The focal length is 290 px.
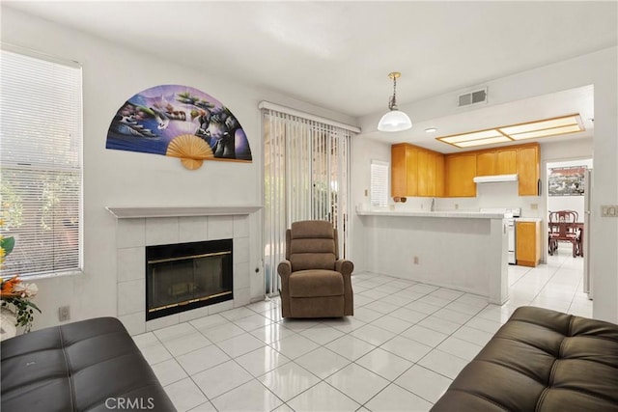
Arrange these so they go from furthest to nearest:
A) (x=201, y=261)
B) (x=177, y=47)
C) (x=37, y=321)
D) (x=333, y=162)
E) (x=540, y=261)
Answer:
(x=540, y=261) → (x=333, y=162) → (x=201, y=261) → (x=177, y=47) → (x=37, y=321)

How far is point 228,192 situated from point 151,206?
2.93 feet

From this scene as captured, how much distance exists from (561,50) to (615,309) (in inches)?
101

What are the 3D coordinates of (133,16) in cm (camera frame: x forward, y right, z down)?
(235, -143, -155)

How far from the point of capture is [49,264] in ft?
7.95

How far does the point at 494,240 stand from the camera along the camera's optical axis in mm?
3619

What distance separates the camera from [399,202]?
19.8ft

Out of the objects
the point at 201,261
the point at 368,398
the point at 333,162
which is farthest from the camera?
the point at 333,162

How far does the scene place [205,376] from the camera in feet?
6.78

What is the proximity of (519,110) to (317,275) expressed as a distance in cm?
336

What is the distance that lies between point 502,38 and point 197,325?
4.07m

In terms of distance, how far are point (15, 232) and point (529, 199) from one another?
26.0 ft

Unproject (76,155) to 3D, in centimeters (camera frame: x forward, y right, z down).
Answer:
(255, -206, -44)

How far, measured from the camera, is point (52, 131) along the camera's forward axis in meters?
2.43

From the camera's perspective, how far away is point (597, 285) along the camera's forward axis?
9.29 feet

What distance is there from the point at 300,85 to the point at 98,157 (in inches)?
94.7

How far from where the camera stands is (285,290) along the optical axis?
3033mm

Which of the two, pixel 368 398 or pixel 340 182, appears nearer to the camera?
pixel 368 398

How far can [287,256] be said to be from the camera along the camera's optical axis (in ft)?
11.4

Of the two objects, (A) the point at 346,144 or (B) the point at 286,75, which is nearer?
(B) the point at 286,75

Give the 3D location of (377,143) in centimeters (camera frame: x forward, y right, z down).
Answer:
(562, 133, -123)

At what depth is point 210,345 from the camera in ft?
8.31

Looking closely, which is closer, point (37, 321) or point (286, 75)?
point (37, 321)
